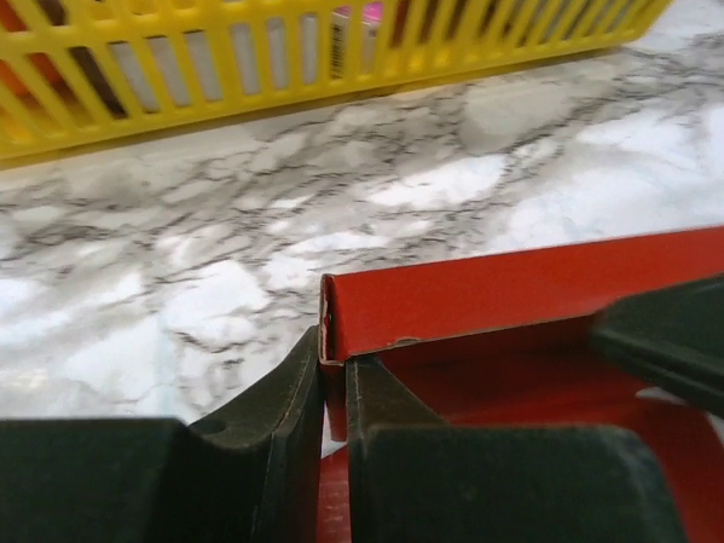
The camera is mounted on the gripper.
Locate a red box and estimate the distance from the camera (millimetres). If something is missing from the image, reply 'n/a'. (511,287), 122 mm
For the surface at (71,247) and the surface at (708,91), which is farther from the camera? the surface at (708,91)
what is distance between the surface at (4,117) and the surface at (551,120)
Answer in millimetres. ~268 mm
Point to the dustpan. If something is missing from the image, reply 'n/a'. n/a
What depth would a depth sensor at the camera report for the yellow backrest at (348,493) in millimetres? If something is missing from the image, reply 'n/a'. n/a
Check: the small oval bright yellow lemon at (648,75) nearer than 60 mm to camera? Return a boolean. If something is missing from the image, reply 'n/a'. n/a
